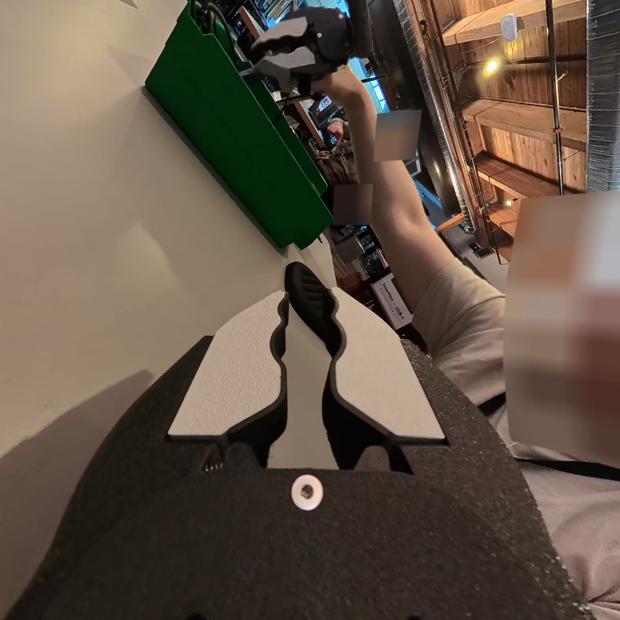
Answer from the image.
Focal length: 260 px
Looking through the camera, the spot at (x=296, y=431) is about 10 in away.
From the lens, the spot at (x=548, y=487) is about 11 in away.
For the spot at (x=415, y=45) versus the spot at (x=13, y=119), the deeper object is the spot at (x=415, y=45).
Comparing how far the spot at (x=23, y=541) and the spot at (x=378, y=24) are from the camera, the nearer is the spot at (x=23, y=541).
